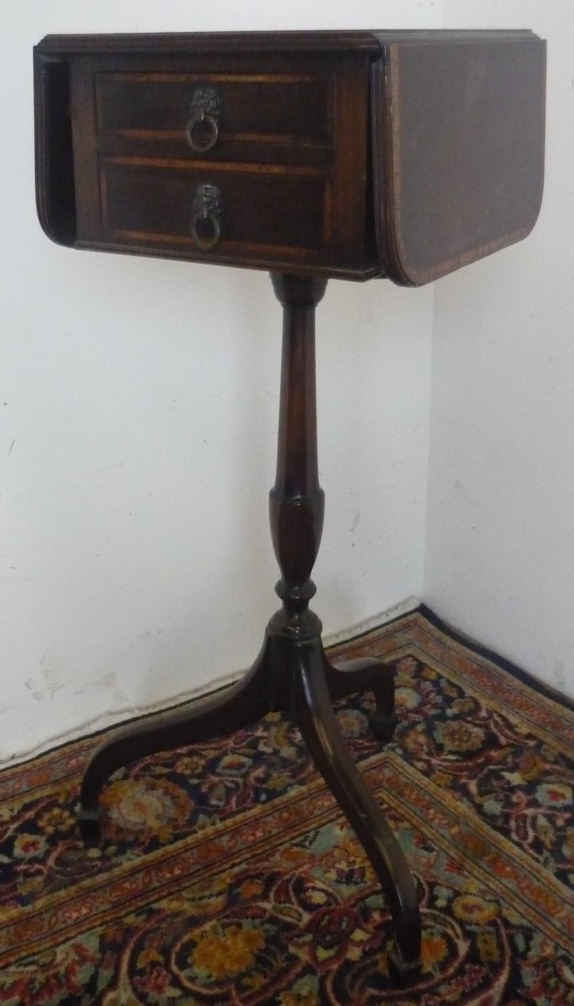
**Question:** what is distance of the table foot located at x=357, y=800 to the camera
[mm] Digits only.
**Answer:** 1260

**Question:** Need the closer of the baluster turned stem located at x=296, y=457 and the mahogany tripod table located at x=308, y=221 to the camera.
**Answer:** mahogany tripod table

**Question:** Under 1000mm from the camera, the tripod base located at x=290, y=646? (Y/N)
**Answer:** N

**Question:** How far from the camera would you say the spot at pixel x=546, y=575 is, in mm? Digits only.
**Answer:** 1559

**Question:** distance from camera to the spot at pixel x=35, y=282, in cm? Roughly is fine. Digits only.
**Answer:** 134

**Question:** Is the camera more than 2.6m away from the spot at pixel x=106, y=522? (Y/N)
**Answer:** N

